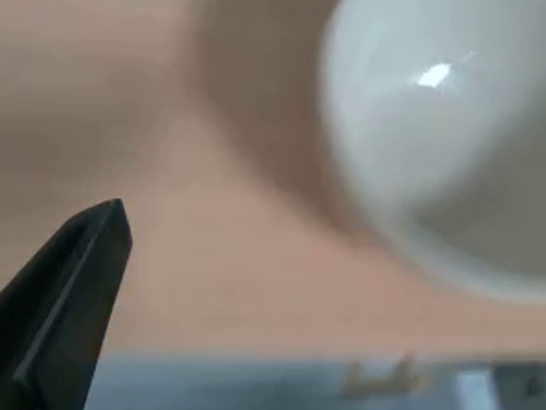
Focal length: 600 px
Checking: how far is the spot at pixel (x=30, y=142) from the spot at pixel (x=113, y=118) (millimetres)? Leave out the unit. 28
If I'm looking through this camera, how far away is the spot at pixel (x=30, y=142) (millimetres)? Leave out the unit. 204
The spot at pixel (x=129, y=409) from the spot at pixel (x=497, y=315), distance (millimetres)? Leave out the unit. 800
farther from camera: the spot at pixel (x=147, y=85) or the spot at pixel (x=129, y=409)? spot at pixel (x=129, y=409)
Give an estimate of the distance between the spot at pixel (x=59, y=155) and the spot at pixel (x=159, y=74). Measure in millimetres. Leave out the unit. 47
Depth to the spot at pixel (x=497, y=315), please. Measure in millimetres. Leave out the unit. 229
